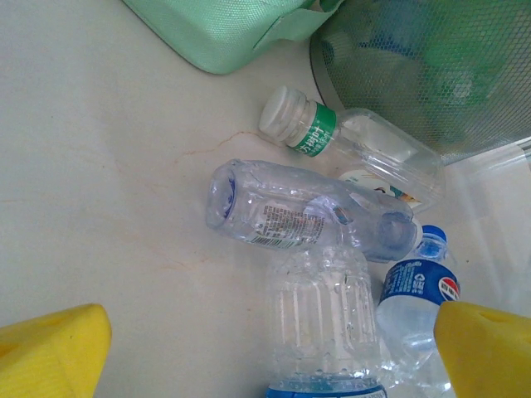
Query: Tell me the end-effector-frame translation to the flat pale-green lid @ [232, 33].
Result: Left: 2.5 cm, up: 7.8 cm and forward: 17.5 cm.
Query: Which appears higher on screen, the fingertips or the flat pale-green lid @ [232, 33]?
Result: The flat pale-green lid @ [232, 33].
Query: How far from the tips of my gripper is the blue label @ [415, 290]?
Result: 17.4 cm.
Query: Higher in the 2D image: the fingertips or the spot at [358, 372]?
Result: The fingertips.
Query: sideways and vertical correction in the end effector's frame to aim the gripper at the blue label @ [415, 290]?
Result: Right: 10.3 cm and down: 8.6 cm.
